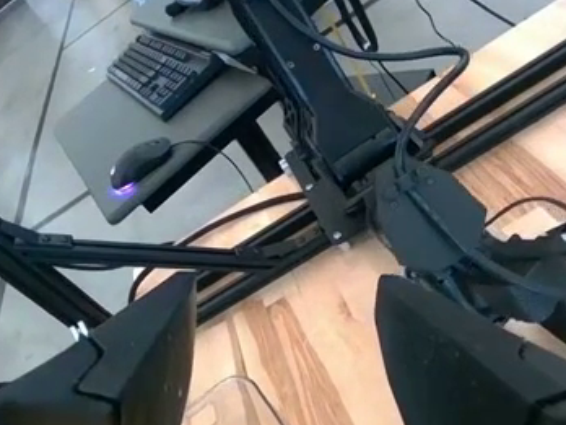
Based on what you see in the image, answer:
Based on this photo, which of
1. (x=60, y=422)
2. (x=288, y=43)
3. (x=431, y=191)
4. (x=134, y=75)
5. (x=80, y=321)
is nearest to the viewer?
(x=60, y=422)

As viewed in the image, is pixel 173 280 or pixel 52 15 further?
pixel 52 15

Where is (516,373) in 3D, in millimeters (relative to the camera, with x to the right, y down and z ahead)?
(29, 20, 68)

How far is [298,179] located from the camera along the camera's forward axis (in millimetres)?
735

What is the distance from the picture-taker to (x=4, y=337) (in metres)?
2.371

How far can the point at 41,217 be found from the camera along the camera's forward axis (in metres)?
2.941

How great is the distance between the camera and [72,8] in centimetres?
553.2

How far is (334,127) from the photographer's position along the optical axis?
42.6 cm

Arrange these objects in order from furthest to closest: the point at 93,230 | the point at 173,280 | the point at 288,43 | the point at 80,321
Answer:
the point at 93,230
the point at 80,321
the point at 288,43
the point at 173,280

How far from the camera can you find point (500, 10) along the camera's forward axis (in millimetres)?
2262

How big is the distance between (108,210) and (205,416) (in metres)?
0.397

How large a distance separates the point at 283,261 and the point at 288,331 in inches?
3.51

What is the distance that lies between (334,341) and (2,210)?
3317 mm

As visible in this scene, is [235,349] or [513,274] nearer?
[513,274]

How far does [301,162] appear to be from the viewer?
2.479ft

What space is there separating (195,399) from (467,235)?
390 millimetres

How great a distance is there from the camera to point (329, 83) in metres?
0.417

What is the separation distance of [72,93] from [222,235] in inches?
153.23

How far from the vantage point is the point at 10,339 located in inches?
92.06

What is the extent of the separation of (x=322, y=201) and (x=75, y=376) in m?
0.614

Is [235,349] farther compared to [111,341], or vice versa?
[235,349]

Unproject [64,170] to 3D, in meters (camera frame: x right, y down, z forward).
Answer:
(-1.383, -0.267, 3.225)

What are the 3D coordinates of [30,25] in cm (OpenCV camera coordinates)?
(-283.4, -209.7, 564.4)
